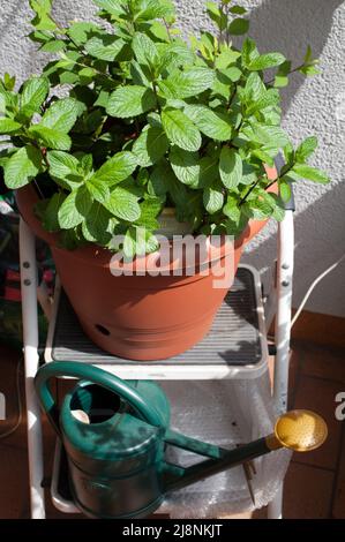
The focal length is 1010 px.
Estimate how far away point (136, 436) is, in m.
1.624
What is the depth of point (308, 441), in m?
1.455
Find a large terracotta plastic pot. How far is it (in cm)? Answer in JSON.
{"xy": [136, 296], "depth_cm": 151.3}
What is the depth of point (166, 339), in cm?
160.4
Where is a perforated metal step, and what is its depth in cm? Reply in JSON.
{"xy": [211, 352], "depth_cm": 166.0}
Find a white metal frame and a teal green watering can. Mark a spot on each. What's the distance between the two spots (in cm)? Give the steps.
White metal frame: pixel (34, 349), depth ≈ 165.5 cm
Teal green watering can: pixel (139, 441), depth ≈ 162.0 cm
Difference in the image plane ≈ 22.5 cm
Depth difference = 165.5 - 162.0 = 3.5 cm
Distance = √(difference in the image plane² + depth difference²) = √(22.5² + 3.5²) = 22.8 cm
